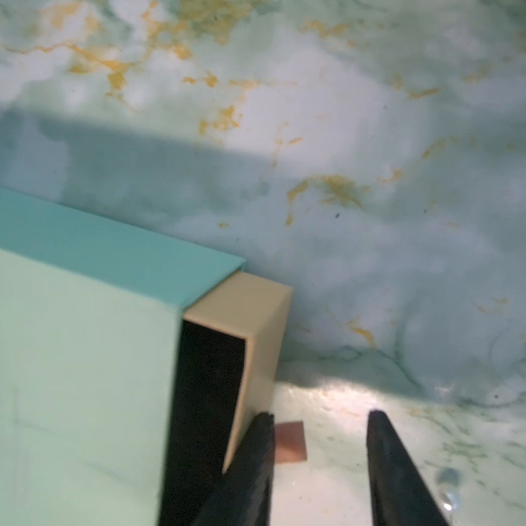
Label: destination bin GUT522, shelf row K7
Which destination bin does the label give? The label gives destination bin GUT522.
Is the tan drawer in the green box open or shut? The tan drawer is partly open.
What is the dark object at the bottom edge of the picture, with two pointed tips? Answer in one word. Gripper
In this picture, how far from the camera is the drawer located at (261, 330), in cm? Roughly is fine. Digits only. 8
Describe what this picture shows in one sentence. A gripper's two dark fingers are over a marbled green and white surface with gold-coloured veins, next to a pale green box with a tan drawer and a small reddish-brown square.
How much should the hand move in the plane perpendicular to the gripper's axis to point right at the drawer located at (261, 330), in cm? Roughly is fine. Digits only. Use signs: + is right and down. (-1, -3)
